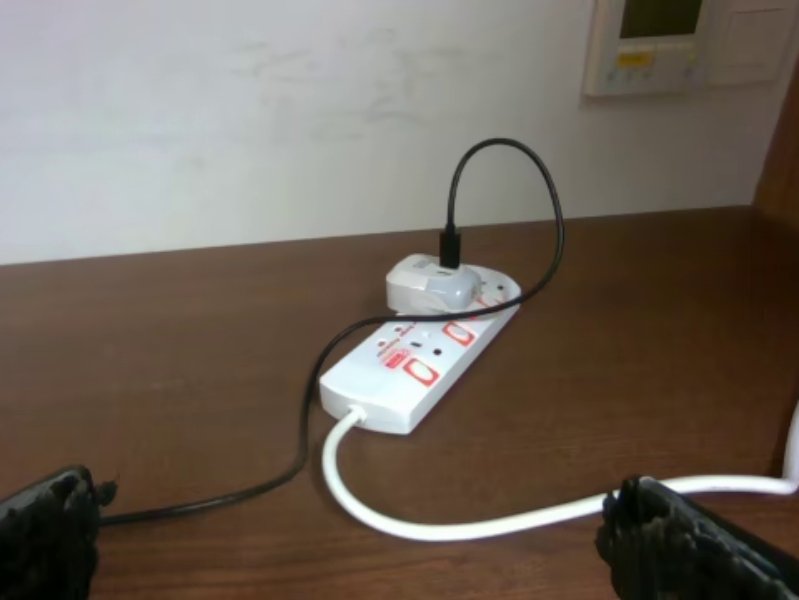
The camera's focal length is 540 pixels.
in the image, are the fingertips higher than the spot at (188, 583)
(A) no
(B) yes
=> (B) yes
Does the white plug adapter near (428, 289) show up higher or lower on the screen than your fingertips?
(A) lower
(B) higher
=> (B) higher
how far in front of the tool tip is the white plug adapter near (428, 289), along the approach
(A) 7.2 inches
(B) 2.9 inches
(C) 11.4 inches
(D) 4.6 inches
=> (C) 11.4 inches
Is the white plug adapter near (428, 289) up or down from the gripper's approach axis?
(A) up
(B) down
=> (B) down
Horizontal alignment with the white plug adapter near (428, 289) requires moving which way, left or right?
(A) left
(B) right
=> (B) right
